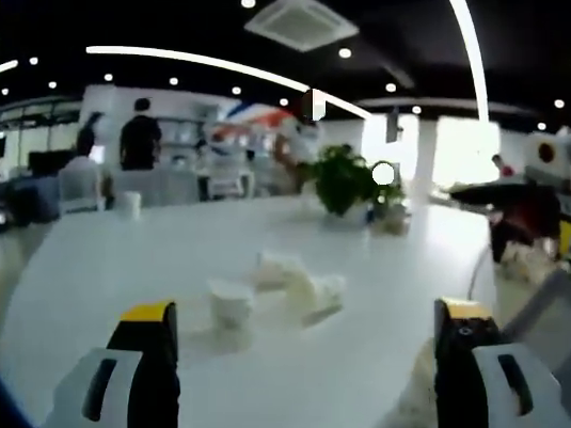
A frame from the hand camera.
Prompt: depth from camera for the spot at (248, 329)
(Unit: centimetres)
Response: 29.8

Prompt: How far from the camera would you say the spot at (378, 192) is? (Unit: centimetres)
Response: 77.3

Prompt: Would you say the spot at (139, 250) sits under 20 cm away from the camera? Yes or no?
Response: No

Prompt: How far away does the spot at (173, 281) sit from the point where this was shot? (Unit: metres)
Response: 0.394

